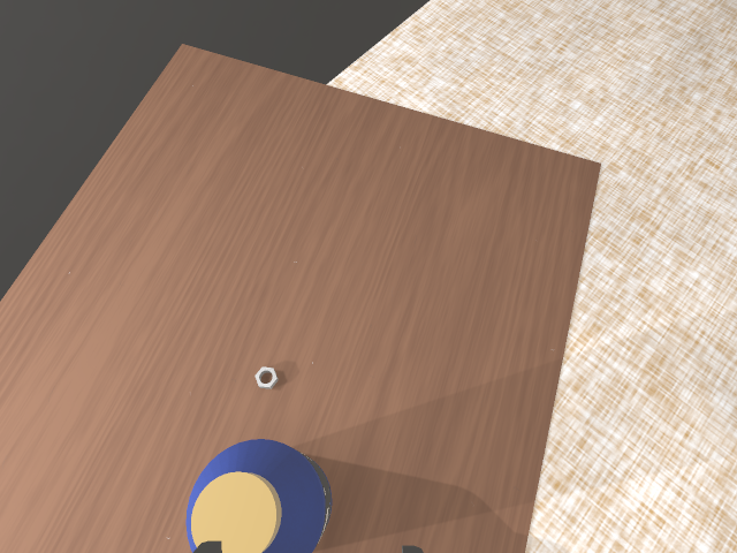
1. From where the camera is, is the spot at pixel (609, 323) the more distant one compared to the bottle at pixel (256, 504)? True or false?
true
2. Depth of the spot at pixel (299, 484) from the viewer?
19.8 cm
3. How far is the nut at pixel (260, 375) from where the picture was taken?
31.5 cm
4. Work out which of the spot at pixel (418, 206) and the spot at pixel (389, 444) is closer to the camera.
the spot at pixel (389, 444)
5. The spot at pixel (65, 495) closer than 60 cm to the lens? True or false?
true
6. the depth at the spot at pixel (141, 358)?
32.0 cm
